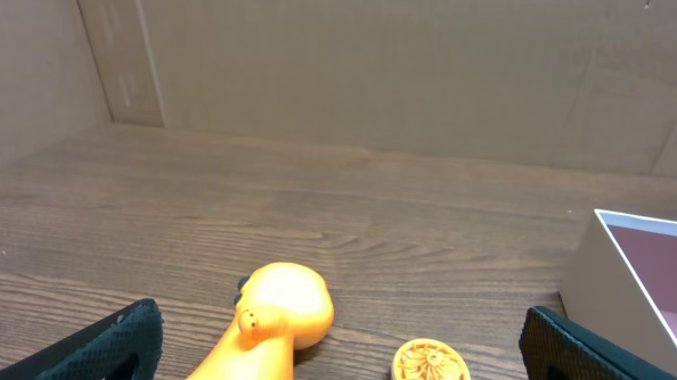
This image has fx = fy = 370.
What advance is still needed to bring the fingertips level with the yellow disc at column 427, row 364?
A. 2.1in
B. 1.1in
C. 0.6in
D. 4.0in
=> D.
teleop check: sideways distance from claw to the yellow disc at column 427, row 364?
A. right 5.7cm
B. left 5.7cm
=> A.
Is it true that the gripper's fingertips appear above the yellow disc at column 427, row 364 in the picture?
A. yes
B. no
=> A.
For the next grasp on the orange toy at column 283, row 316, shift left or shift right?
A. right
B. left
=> B.
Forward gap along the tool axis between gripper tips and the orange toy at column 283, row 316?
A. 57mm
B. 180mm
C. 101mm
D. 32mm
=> C.
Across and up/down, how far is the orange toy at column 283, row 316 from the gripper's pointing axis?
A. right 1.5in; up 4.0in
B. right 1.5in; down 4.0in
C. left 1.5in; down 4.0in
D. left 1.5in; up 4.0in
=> C.
